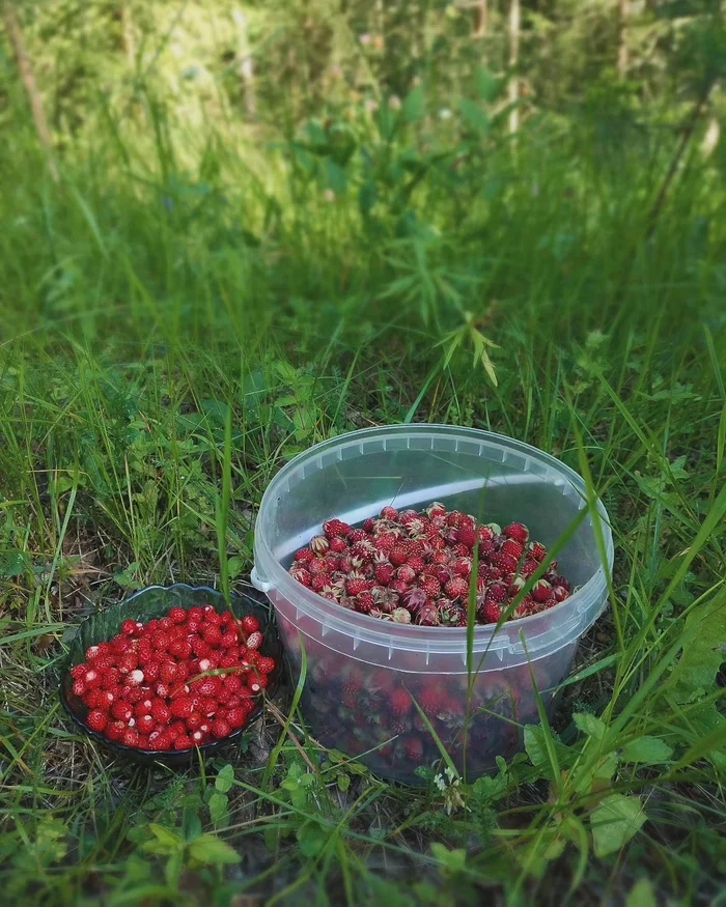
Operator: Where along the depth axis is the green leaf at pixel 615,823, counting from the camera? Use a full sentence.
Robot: The range from the camera to the green leaf at pixel 615,823 is 483 millimeters.
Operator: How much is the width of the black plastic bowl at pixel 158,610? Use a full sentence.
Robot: For the black plastic bowl at pixel 158,610, the width is 134 millimeters.
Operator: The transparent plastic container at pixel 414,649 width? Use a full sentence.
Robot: The transparent plastic container at pixel 414,649 is roughly 191 millimeters across.
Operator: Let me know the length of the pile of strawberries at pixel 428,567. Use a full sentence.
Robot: Based on the photo, the length of the pile of strawberries at pixel 428,567 is estimated at 158 millimeters.
